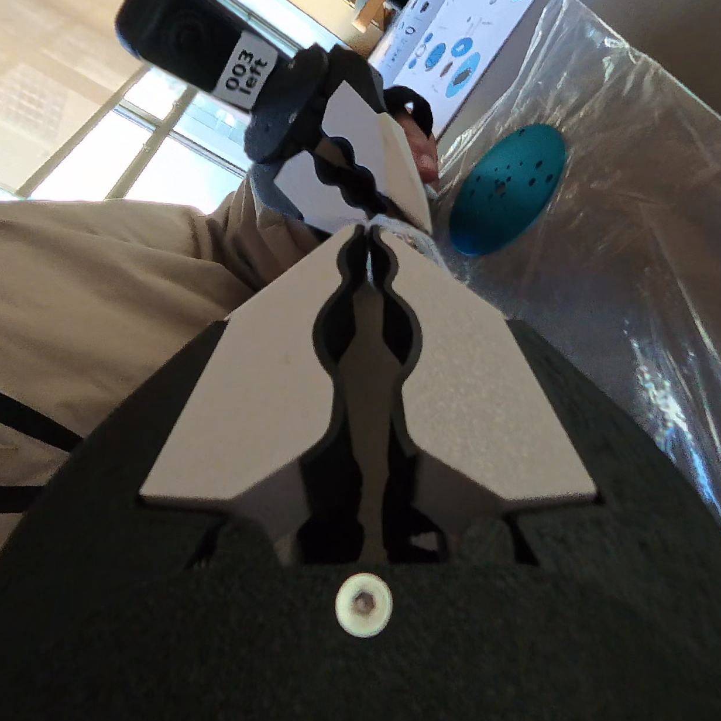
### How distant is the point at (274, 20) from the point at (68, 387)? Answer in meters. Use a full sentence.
The distance separating the point at (68, 387) and the point at (274, 20) is roughly 5.035 meters.

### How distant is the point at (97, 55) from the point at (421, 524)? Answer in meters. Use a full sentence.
The distance separating the point at (421, 524) and the point at (97, 55) is roughly 3.185 meters.

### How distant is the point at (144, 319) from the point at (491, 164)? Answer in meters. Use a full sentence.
The distance separating the point at (491, 164) and the point at (144, 319) is roughly 0.284 meters.

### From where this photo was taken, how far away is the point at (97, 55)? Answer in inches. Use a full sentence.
In this image, the depth of the point at (97, 55) is roughly 94.4 inches.

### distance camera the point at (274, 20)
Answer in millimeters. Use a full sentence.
The distance between the lens and the point at (274, 20) is 4061 millimeters.

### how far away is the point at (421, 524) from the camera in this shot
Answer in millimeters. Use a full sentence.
In this image, the depth of the point at (421, 524) is roughly 210 millimeters.

